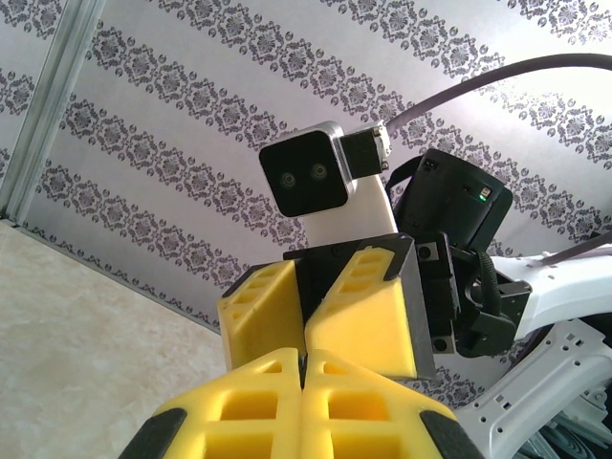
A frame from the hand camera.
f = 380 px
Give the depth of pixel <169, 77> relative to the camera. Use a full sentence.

The camera sees pixel <169, 77> at a depth of 65.6cm.

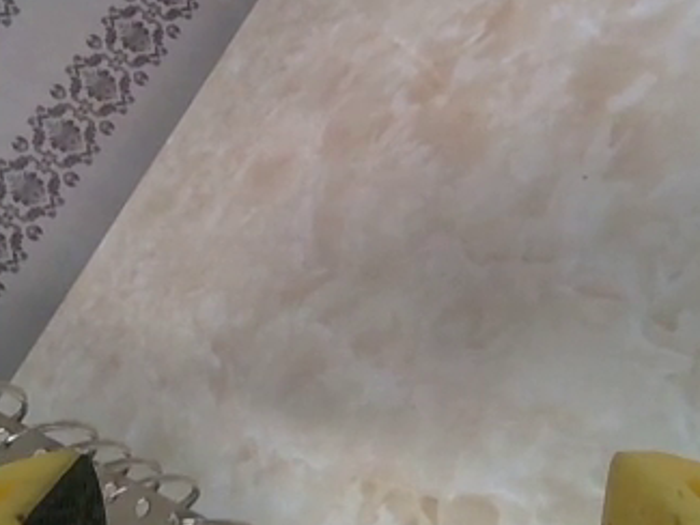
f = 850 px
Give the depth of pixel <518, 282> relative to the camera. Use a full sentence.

The camera sees pixel <518, 282> at a depth of 37.2cm.

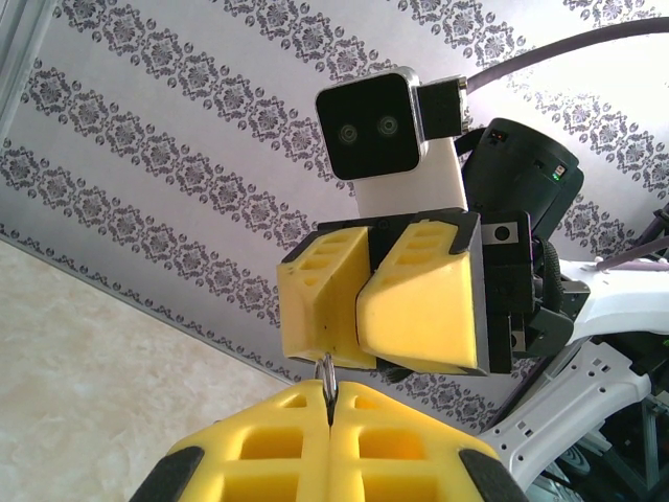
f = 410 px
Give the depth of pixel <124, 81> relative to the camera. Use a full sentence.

The camera sees pixel <124, 81> at a depth of 61.1cm.

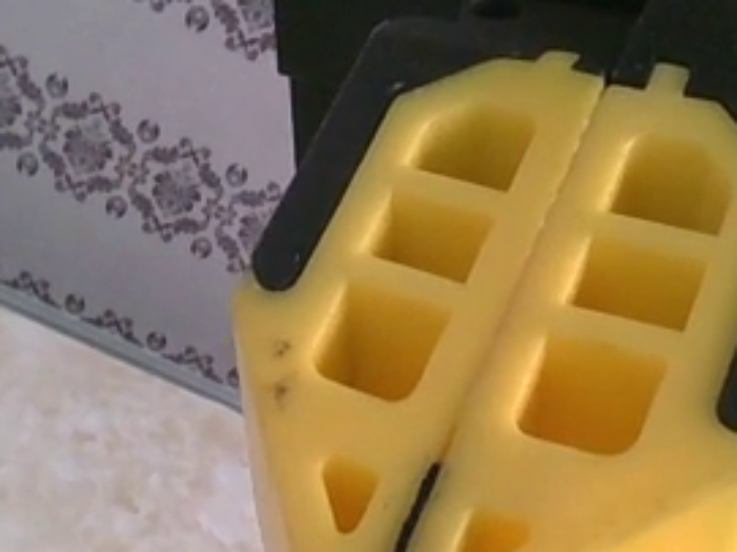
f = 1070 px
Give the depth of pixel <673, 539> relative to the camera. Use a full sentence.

The camera sees pixel <673, 539> at a depth of 8.4cm.

